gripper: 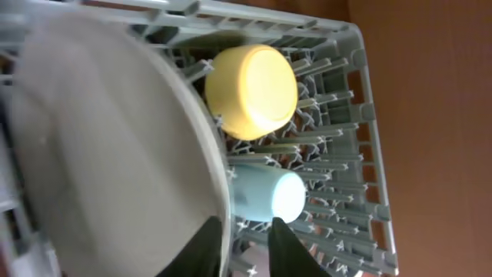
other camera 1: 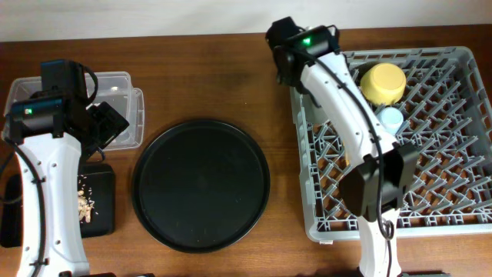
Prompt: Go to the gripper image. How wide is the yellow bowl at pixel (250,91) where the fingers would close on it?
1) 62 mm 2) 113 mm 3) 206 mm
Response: 2) 113 mm

